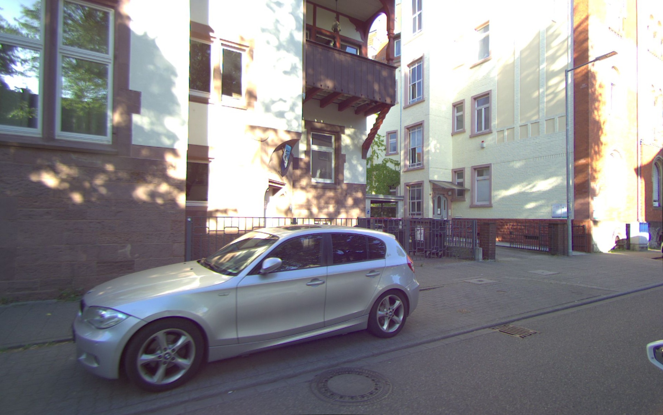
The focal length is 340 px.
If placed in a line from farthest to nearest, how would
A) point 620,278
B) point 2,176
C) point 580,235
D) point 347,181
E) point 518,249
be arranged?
1. point 580,235
2. point 518,249
3. point 347,181
4. point 620,278
5. point 2,176

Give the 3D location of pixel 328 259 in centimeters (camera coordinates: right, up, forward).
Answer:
(-9, -71, 506)

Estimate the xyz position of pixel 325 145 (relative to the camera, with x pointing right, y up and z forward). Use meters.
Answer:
(-0.32, 2.28, 12.52)

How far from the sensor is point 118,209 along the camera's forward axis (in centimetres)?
606

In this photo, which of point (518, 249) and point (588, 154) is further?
point (588, 154)

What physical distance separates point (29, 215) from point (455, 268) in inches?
355

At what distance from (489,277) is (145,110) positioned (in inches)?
318

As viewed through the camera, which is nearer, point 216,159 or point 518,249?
point 216,159

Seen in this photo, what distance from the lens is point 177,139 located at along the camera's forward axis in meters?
6.52

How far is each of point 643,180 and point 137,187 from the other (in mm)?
22950

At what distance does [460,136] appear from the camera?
2071 cm

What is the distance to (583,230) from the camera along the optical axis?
14.9 meters

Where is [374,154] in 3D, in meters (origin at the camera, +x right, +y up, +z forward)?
(3.47, 4.52, 28.98)

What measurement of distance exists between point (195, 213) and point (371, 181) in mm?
21997

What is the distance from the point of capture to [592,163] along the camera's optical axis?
15246 mm

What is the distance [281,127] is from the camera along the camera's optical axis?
946cm

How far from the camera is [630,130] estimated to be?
17557 mm

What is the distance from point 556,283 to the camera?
7.55 metres

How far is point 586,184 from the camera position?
1494 centimetres

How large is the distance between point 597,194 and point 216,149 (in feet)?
54.3

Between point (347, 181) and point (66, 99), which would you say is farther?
point (347, 181)

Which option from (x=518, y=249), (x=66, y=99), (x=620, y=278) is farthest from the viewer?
(x=518, y=249)

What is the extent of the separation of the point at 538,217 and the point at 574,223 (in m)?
1.59
